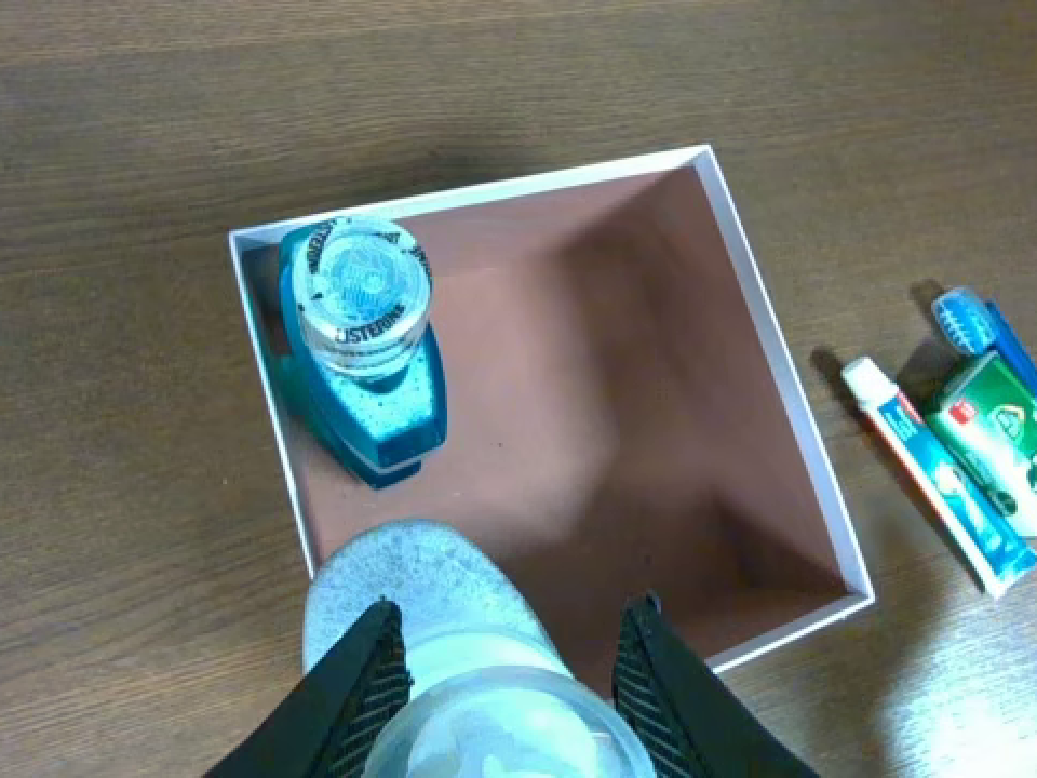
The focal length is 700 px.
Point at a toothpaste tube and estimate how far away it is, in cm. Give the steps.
Location: (999, 554)
Endpoints: (842, 370), (1016, 579)
Apparent size = √((1016 - 842)² + (579 - 370)²) = 272 px
Physical size ≈ 14.7 cm
Distance = focal length × physical size / apparent size = 700 × 14.7 / 272 = 37.8 cm
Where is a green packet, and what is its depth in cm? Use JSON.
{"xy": [994, 422], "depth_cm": 36.6}
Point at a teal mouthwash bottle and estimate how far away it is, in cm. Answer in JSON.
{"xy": [355, 269], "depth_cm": 15.9}
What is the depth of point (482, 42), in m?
0.386
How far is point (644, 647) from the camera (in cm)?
7.9
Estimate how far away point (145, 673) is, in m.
0.284
